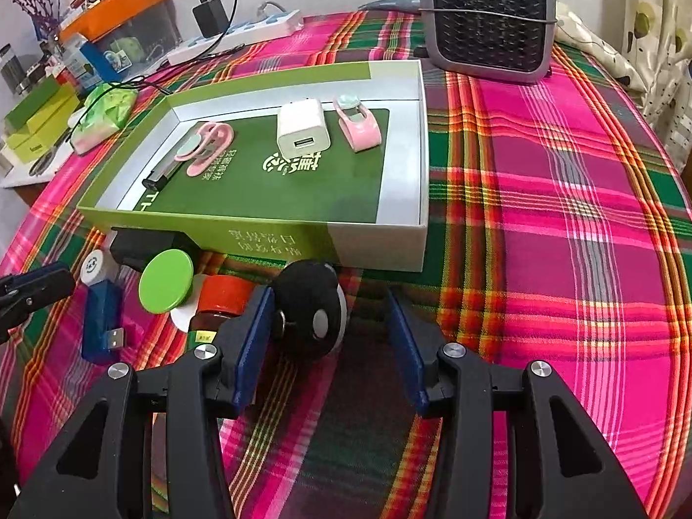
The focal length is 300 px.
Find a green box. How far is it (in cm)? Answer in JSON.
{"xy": [279, 241], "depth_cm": 13.4}
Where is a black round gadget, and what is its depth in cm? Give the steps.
Location: (311, 313)
Opposite edges: (308, 259), (310, 358)
Size in the image = √((310 − 308)² + (358 − 259)²) = 99 px
Actual size ≈ 3.8 cm
Depth = focal length × actual size ÷ size in the image = 300 × 3.8 ÷ 99 = 11.5 cm
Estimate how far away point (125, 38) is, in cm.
47.9
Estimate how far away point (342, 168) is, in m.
0.18
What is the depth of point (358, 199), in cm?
16.4
